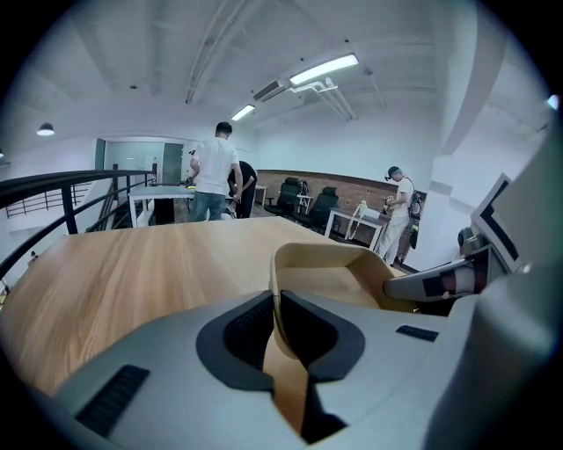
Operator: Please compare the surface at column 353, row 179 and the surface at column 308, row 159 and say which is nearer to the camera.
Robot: the surface at column 353, row 179
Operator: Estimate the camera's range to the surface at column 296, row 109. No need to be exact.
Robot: 2.7 meters
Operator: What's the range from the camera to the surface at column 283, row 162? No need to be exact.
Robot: 3.7 meters
